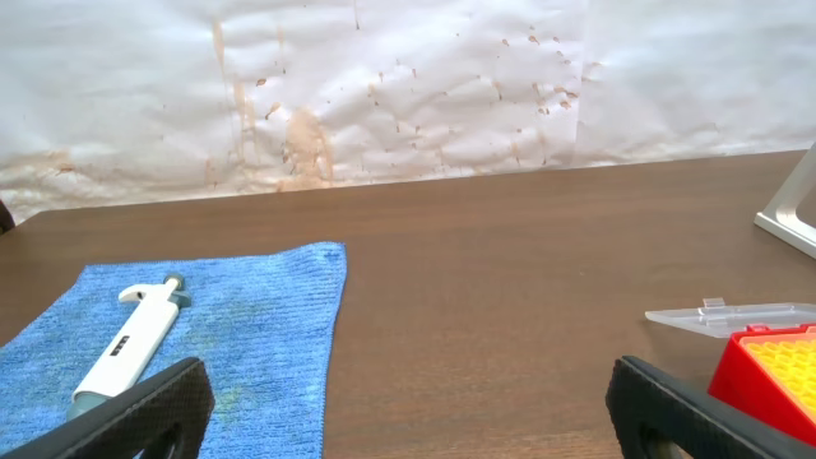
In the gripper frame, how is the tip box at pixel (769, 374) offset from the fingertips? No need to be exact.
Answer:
19 cm right, 9 cm down and 10 cm forward
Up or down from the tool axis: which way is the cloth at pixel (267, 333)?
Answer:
down
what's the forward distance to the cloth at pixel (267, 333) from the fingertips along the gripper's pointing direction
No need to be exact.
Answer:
approx. 20 cm
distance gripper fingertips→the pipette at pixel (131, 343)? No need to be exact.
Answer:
approx. 31 cm
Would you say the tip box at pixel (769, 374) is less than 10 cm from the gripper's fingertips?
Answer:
no
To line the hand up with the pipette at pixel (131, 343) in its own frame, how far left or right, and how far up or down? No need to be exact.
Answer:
22 cm left and 15 cm down
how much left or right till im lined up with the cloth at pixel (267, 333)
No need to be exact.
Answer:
13 cm left
